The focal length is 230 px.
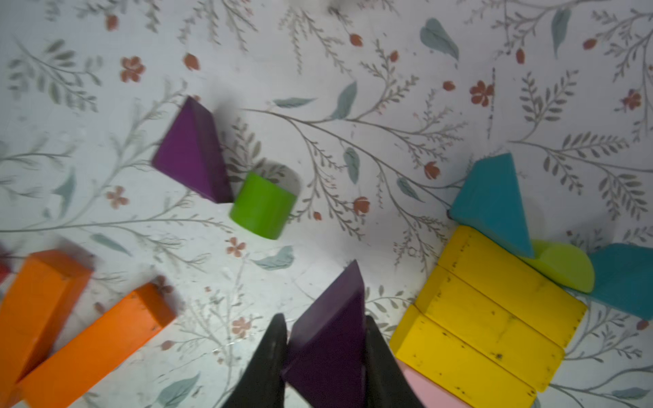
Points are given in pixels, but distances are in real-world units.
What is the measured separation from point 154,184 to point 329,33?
0.151 m

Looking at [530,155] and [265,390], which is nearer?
[265,390]

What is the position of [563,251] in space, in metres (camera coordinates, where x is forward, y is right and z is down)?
(0.128, 0.135, 0.027)

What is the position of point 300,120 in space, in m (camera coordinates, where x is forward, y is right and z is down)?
(0.154, -0.016, -0.050)

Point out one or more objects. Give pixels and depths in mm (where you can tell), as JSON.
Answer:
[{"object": "mat", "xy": [352, 106], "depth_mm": 155}, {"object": "orange bars", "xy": [96, 339], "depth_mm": 138}, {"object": "green cylinder", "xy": [262, 204], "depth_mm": 136}, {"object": "yellow bars", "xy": [495, 306], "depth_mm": 143}, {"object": "purple triangle", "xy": [329, 345], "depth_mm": 78}, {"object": "pink block", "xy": [424, 391]}]

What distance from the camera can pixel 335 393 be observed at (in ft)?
0.257

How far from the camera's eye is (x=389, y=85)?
15.6 cm

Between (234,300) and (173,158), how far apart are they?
9.1cm

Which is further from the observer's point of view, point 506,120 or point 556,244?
point 506,120

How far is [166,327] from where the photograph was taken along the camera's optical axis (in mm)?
152

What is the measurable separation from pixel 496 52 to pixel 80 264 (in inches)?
12.24

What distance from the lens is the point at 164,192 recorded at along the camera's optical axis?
15.2 cm

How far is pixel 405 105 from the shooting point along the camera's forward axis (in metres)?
0.156

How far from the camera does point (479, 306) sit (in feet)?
0.467

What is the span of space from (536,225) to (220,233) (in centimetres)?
21.8

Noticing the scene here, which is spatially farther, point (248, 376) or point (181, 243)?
point (181, 243)

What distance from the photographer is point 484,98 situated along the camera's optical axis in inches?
6.22

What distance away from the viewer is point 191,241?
0.152 m
